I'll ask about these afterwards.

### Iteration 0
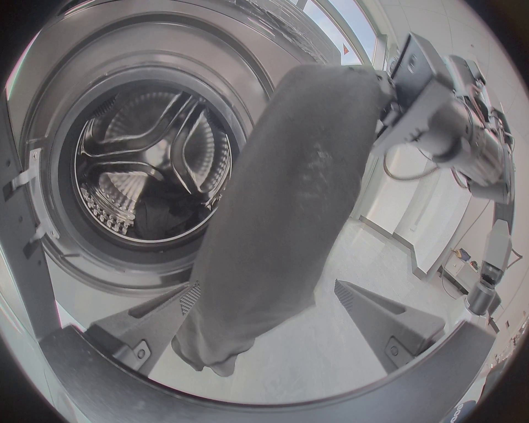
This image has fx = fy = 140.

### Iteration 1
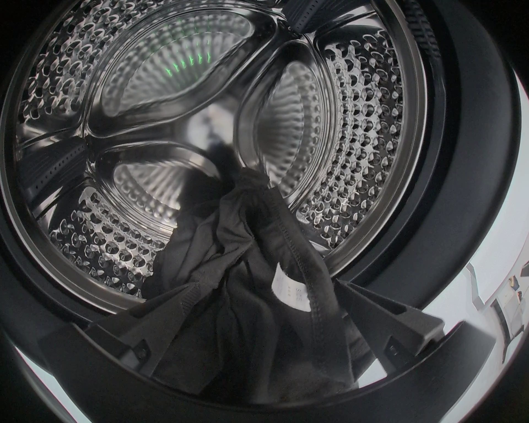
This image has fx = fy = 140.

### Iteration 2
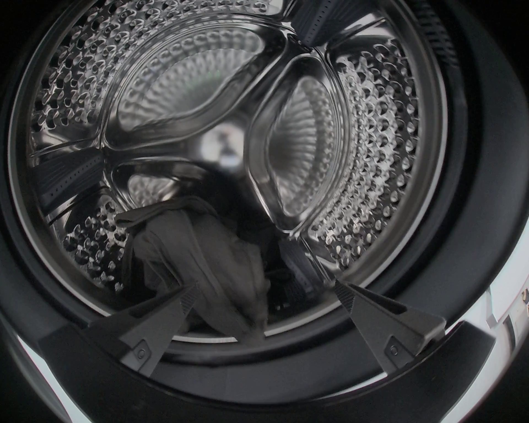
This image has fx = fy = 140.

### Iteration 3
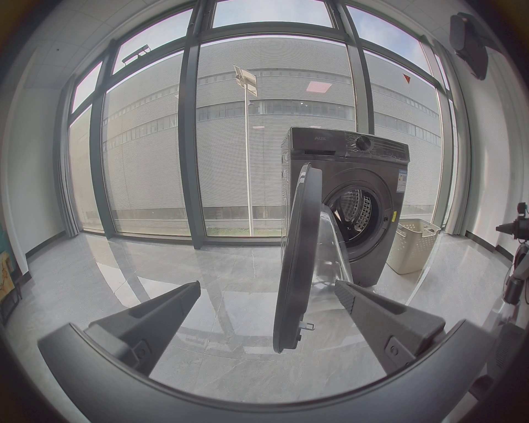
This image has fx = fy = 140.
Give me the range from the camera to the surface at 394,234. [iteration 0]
Roughly 1.749 m from the viewpoint.
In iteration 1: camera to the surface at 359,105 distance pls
Approximately 0.178 m.
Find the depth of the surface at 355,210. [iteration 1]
Close to 0.214 m.
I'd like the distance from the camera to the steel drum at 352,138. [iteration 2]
I'd estimate 0.224 m.
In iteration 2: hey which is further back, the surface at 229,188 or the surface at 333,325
The more distant is the surface at 229,188.
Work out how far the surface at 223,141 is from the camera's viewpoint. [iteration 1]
Roughly 0.209 m from the viewpoint.
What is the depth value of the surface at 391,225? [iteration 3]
Estimated at 0.565 m.
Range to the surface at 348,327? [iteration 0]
Its depth is about 0.476 m.
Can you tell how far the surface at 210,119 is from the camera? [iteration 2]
Estimated at 0.181 m.
